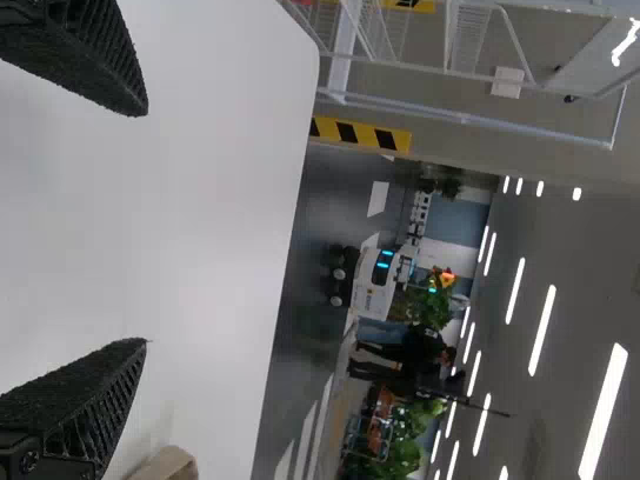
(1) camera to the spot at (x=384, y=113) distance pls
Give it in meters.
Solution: 2.13 metres
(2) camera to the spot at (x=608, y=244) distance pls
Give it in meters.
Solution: 4.55 metres
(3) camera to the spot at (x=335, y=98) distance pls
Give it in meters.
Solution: 1.97 metres
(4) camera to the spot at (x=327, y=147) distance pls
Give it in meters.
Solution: 3.94 metres
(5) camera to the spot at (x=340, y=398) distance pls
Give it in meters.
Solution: 7.38 metres
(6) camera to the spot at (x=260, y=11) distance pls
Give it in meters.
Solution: 0.40 metres
